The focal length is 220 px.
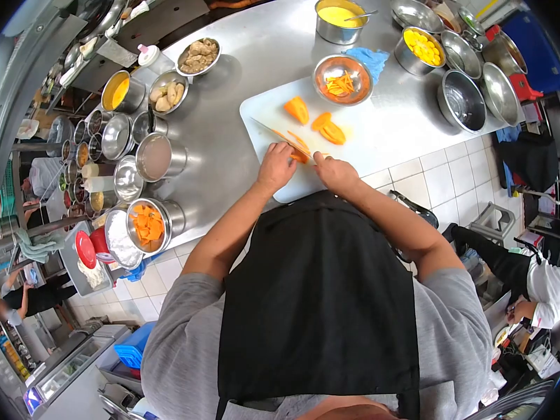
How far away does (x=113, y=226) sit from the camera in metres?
0.647

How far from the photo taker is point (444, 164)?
1209 millimetres

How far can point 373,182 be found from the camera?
1.321m

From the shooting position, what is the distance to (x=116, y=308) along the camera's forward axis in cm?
158.1

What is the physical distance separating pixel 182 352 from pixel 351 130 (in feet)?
2.105

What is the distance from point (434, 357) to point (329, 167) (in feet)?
1.437

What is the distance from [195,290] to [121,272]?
0.970 meters

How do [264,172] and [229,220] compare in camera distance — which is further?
[264,172]

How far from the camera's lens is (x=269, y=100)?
1.880ft

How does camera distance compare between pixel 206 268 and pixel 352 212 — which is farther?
pixel 352 212

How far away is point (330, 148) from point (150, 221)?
1.900ft

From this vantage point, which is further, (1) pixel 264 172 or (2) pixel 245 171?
(2) pixel 245 171

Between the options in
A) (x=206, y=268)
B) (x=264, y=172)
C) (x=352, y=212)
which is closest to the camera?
(x=206, y=268)

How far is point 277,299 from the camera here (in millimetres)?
237

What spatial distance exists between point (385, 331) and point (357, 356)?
0.044 metres

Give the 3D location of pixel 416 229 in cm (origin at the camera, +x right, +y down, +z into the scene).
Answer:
(27.2, 3.6, 36.4)

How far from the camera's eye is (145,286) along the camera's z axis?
5.252ft

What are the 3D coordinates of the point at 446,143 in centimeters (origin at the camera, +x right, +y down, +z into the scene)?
(60.5, -24.5, 57.9)

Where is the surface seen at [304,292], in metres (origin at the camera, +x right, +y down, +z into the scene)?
(0.030, 0.098, 0.241)

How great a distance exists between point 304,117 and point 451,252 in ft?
1.651

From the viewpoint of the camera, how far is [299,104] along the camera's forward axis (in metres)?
0.547

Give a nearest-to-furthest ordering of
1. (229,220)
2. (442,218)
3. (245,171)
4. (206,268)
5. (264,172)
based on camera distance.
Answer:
(206,268) → (229,220) → (264,172) → (245,171) → (442,218)

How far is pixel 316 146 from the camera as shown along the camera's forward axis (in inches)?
23.49
